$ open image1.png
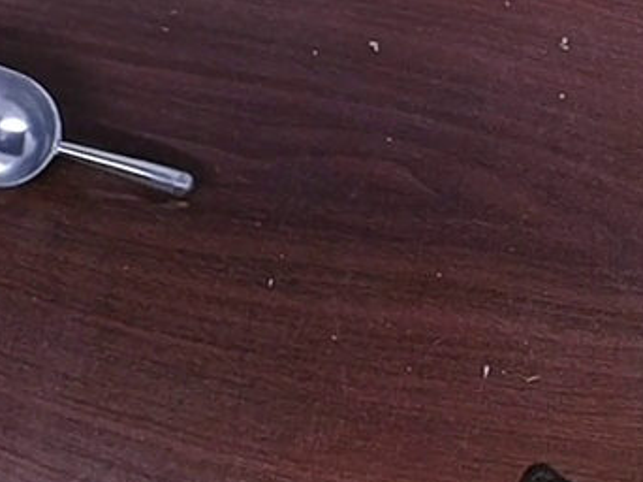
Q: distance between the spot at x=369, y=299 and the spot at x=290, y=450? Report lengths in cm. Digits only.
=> 7.6
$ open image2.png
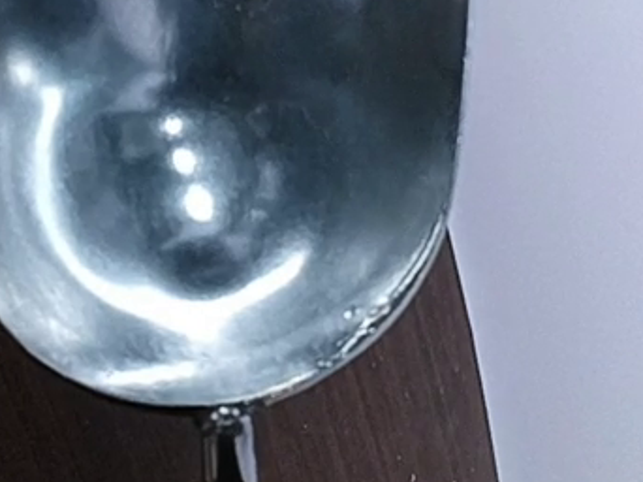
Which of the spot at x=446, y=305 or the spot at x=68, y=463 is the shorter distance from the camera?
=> spot at x=68, y=463
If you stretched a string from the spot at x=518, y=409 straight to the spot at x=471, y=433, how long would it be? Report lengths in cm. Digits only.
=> 7.6
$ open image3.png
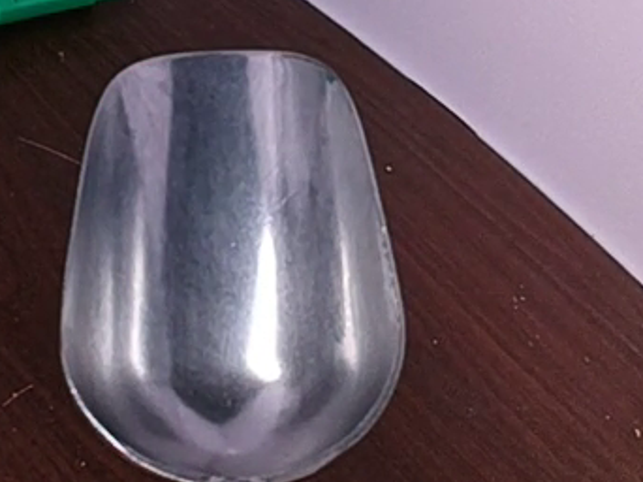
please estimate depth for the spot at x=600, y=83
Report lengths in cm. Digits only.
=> 51.9
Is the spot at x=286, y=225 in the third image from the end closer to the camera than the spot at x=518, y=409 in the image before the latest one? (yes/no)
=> yes
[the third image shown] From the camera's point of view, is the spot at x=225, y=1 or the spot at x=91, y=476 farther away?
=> spot at x=225, y=1
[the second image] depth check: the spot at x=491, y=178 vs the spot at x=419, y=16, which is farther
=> spot at x=491, y=178
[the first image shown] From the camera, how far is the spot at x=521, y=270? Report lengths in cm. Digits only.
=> 30.0
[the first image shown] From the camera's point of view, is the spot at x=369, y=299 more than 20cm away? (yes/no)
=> yes
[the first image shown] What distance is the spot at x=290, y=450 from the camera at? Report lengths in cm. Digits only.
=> 26.8
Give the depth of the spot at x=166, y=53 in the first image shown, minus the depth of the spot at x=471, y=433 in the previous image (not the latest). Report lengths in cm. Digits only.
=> -25.6
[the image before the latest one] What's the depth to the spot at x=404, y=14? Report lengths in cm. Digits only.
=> 8.0
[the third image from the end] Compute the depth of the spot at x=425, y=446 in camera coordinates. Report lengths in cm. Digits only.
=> 27.3
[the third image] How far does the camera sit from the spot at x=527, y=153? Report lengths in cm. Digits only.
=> 58.7
